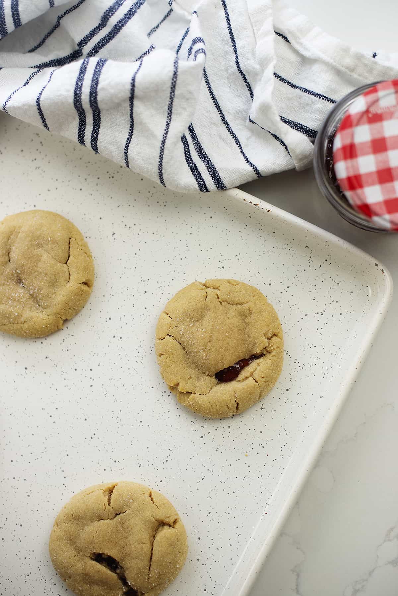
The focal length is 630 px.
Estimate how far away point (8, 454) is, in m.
0.40
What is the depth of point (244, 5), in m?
0.39
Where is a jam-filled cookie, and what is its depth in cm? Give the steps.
Position in the image: (219, 346)
Opposite edges: (215, 279), (224, 416)
Size in the image = √((224 − 215)² + (416 − 279)²) = 137 px
Real size ≈ 8.4 cm
Depth = focal length × real size / size in the image = 630 × 8.4 / 137 = 38.6 cm
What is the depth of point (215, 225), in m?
0.41
